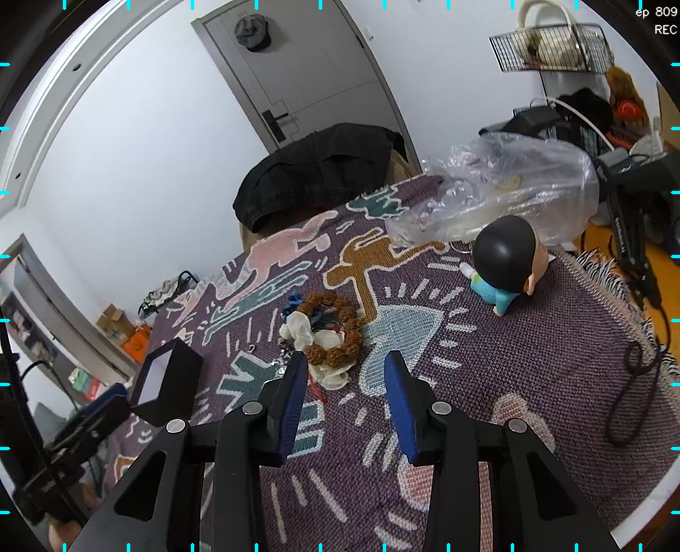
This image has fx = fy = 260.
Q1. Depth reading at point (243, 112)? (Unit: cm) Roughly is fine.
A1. 126 cm

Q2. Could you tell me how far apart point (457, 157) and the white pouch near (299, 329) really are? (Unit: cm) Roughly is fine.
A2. 31 cm

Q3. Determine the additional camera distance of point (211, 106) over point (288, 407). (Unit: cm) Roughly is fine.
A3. 110 cm

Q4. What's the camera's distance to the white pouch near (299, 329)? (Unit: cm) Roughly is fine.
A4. 25 cm

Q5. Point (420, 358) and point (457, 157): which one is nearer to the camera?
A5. point (420, 358)

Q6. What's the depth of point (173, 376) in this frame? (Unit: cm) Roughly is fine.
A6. 29 cm

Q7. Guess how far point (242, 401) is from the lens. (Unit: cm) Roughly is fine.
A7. 28 cm

